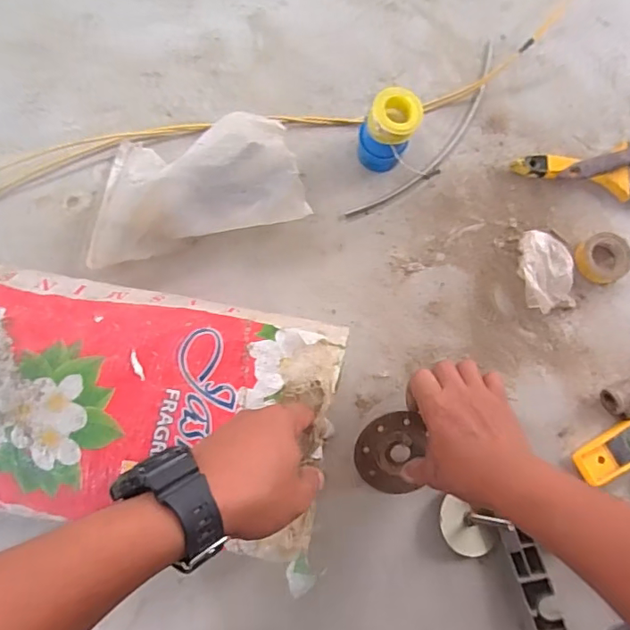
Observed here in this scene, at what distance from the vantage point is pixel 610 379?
560mm

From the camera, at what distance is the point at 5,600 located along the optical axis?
223 millimetres

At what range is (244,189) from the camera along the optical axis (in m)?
0.526

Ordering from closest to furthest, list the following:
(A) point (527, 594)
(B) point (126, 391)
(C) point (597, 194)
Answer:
(B) point (126, 391) → (A) point (527, 594) → (C) point (597, 194)

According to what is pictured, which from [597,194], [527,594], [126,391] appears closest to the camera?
[126,391]

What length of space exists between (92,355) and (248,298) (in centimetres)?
17.2

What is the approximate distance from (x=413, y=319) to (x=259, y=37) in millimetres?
405

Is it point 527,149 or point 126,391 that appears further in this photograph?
point 527,149

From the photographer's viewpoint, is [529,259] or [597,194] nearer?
[529,259]

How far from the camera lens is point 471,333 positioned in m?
0.565

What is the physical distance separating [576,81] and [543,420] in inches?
17.02

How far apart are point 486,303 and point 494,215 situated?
0.109 metres

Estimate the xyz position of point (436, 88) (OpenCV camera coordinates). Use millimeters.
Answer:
(153, -284, 641)

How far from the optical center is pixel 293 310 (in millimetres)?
562

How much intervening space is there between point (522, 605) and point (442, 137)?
515 millimetres

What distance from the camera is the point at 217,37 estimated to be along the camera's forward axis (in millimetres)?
644

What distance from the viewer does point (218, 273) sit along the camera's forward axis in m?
0.555

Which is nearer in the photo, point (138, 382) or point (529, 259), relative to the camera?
point (138, 382)

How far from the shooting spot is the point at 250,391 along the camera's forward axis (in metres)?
0.420

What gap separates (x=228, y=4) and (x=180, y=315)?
0.448 meters

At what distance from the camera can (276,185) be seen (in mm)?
528

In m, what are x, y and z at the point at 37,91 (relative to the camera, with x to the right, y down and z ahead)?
(-0.337, -0.272, 0.622)

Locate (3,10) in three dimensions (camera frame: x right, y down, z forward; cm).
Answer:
(-39.2, -38.3, 64.3)
